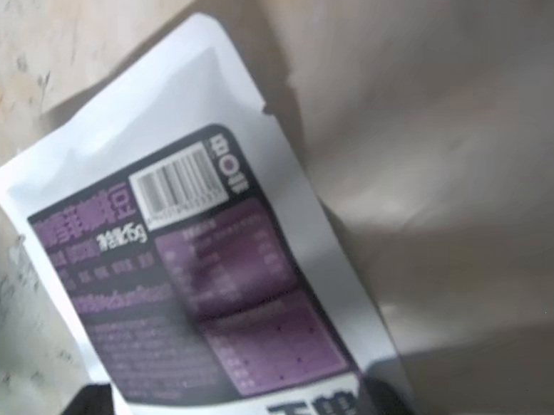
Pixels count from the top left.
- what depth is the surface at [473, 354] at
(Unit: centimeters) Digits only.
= 8.6
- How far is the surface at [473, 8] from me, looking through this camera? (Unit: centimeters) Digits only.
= 6.4
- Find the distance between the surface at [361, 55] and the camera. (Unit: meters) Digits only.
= 0.075
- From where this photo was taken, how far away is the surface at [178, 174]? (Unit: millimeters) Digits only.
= 107
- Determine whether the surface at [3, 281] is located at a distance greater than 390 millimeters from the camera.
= no
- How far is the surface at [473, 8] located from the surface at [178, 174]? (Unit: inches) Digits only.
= 2.6
